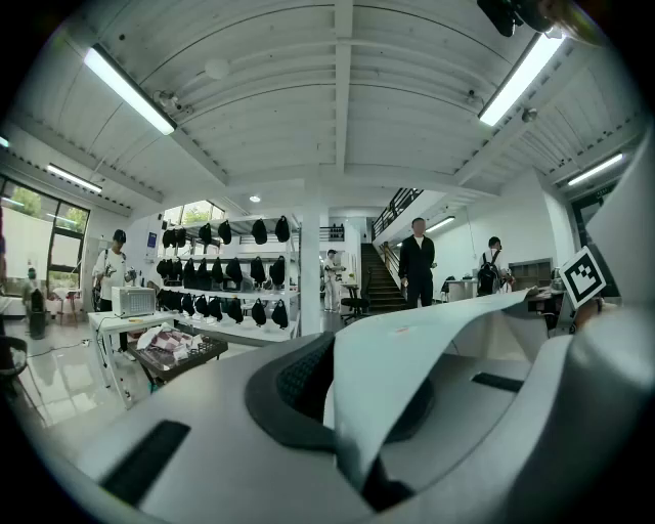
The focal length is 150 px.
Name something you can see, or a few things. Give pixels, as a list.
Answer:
- tablecloth [408, 349]

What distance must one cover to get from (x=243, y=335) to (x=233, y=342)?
0.994 m

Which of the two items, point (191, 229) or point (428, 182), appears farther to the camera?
point (428, 182)

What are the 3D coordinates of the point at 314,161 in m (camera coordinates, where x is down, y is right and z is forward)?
(-1.441, -0.220, 2.037)

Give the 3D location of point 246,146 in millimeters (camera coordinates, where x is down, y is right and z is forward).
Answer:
(-1487, -1101, 1626)

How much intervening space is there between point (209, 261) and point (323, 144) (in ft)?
6.621

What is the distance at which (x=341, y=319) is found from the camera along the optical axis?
10.341ft

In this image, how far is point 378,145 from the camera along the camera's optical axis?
5.607ft

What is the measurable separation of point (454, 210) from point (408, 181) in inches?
100.68

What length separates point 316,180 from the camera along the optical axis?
2.093 meters

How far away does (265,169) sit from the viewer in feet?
6.962

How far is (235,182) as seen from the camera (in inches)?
83.67

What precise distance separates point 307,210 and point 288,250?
81.5 centimetres

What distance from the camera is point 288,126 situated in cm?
140.9

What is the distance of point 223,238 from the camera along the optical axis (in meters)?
1.479

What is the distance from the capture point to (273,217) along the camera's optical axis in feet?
4.998

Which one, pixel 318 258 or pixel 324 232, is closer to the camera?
pixel 318 258

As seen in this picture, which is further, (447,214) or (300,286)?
(447,214)
